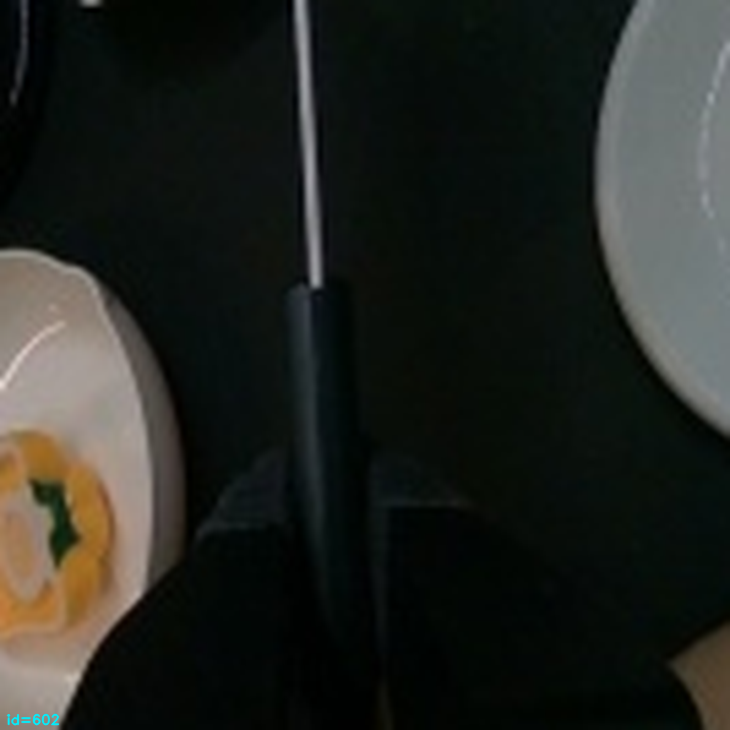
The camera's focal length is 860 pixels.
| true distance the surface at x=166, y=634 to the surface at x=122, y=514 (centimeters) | 17.6 |
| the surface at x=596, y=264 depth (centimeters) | 19.8 |
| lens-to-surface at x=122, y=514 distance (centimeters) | 25.0 |
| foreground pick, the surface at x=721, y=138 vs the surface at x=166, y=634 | surface at x=166, y=634 |
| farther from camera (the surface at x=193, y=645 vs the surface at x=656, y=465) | surface at x=656, y=465 |
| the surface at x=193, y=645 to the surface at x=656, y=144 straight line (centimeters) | 14.0 |
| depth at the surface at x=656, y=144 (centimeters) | 18.5 |
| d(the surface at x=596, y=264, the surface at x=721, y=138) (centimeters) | 3.2 |
